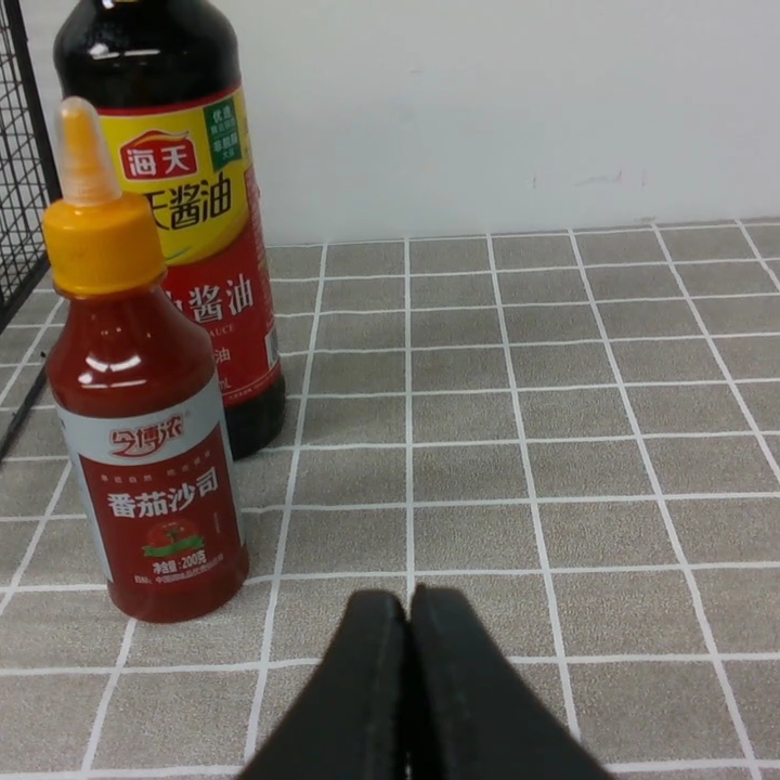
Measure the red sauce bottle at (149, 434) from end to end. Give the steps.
Actual span ≈ 17.1 cm
Edge pixels: (60, 110), (199, 614)
Apparent span = √((199 - 60)² + (614 - 110)²) = 523 px
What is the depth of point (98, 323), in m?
0.29
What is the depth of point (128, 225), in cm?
27.6
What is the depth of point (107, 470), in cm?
30.3
